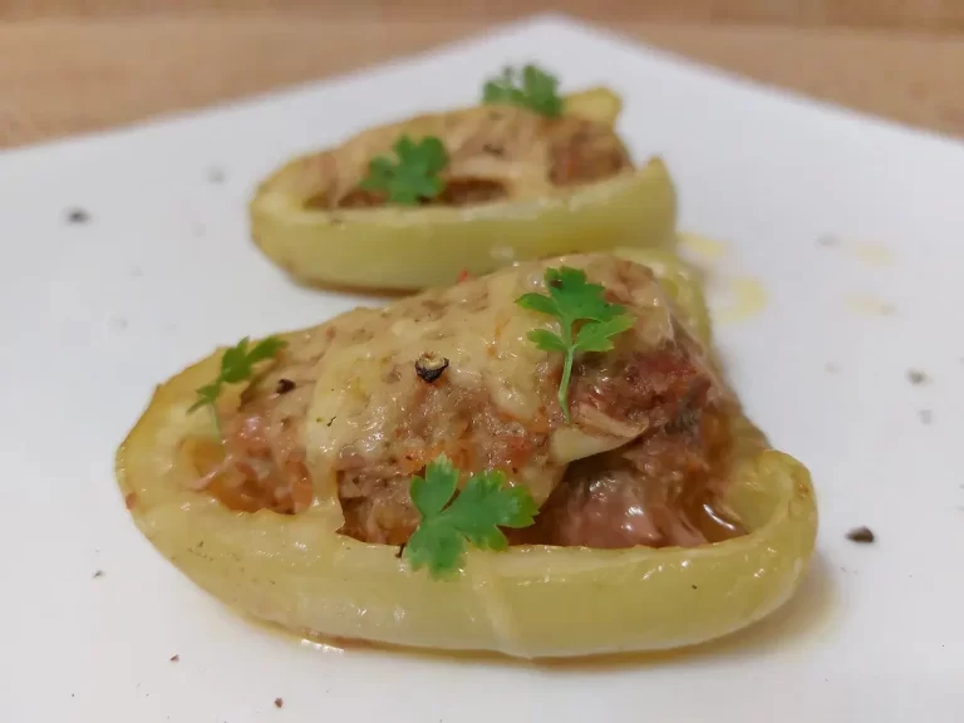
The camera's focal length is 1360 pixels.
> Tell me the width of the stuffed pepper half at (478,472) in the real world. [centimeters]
5.3 centimeters
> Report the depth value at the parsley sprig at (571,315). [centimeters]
19.0 centimeters
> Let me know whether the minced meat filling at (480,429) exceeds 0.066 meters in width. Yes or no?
no
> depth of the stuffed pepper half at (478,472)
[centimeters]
19.1 centimeters
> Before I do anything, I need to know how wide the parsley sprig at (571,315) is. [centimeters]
1.5 centimeters
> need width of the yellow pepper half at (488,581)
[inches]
2.4 inches
